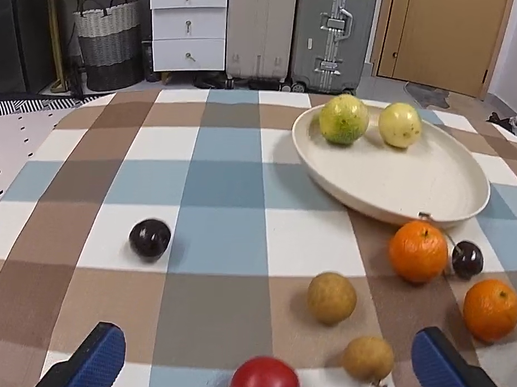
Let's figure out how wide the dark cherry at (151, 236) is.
1.4 inches
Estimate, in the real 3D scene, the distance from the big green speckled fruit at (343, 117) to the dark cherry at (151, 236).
10.8 inches
